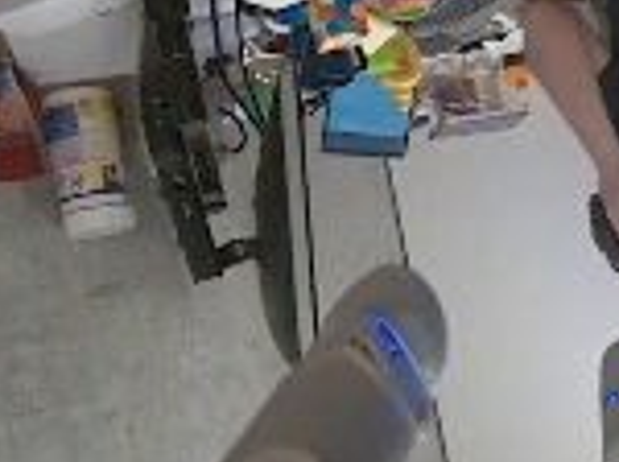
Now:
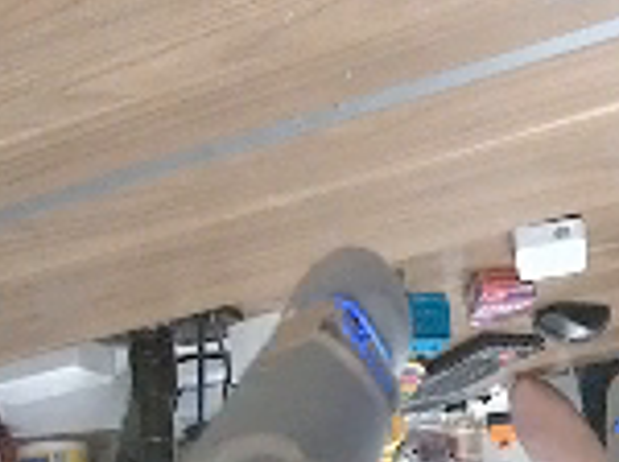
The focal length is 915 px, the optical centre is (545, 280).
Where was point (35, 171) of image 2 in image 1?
out of view
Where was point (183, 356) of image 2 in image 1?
out of view
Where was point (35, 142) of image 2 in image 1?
out of view
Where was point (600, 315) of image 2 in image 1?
out of view
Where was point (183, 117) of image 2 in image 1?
out of view
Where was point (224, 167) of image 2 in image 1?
out of view
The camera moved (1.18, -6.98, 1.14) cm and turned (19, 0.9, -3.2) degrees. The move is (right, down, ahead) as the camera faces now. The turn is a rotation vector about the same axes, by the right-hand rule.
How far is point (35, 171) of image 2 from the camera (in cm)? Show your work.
In image 1: out of view, so can't triangulate
Estimated depth ≈ 62.9 cm
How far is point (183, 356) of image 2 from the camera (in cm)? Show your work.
In image 1: out of view, so can't triangulate
Estimated depth ≈ 104.4 cm
